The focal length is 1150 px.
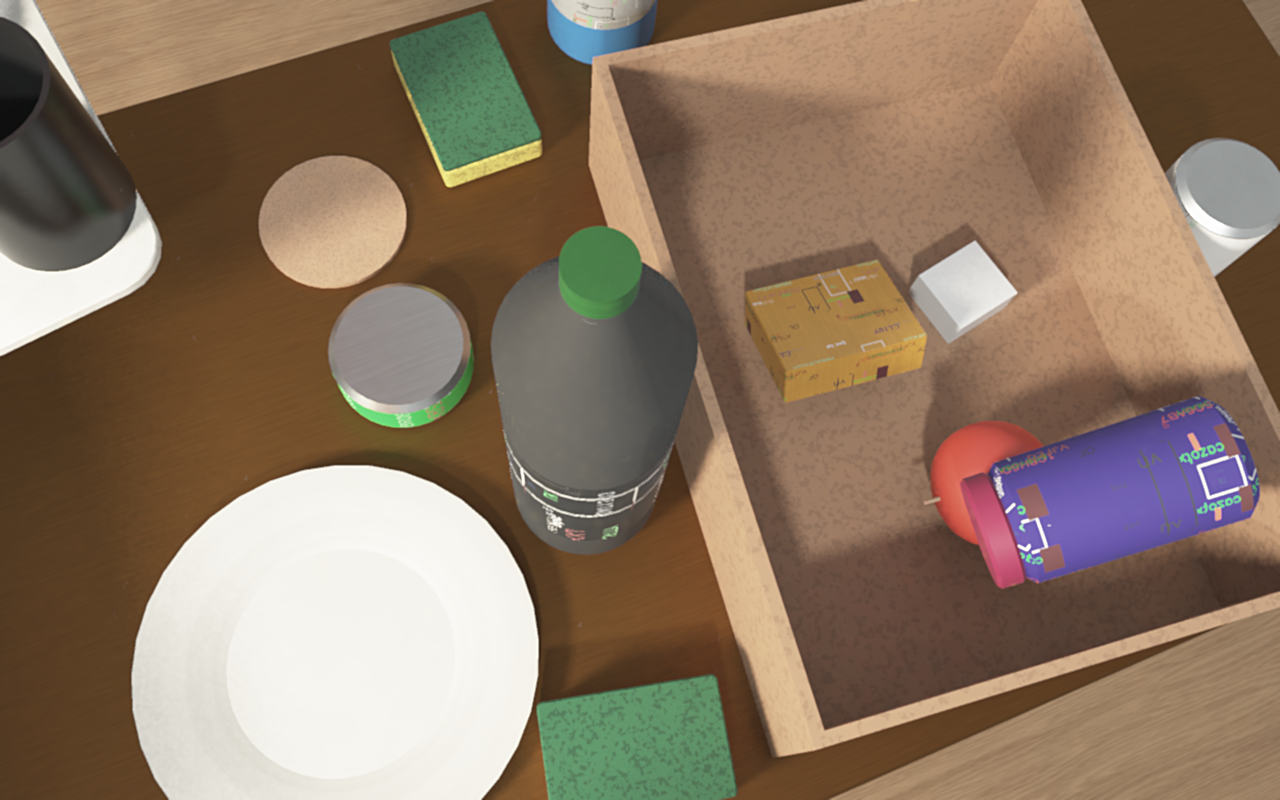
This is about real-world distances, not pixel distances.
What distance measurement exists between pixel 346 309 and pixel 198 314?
10.5 centimetres

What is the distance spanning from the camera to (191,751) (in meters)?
0.633

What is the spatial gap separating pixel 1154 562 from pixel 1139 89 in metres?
0.347

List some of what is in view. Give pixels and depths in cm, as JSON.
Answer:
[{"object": "block", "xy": [961, 292], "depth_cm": 73.5}, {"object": "box", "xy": [833, 330], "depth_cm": 69.9}]

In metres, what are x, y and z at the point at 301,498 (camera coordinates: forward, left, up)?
(0.682, 0.200, -0.058)

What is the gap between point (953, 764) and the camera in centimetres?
126.7

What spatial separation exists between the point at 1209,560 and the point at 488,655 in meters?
0.440

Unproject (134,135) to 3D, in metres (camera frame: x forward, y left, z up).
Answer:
(0.767, 0.337, 0.176)

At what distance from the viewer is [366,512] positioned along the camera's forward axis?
0.684m

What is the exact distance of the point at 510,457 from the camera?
591 mm

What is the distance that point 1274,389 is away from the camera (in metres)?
0.758

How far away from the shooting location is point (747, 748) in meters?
0.664

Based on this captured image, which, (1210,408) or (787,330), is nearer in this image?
(1210,408)

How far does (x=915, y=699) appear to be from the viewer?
0.675 m

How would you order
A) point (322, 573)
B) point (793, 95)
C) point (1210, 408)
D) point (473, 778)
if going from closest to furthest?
point (1210, 408) → point (473, 778) → point (322, 573) → point (793, 95)

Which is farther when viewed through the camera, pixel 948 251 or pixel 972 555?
pixel 948 251

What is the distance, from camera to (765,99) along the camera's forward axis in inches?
29.65

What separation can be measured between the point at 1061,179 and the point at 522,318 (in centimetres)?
45.5
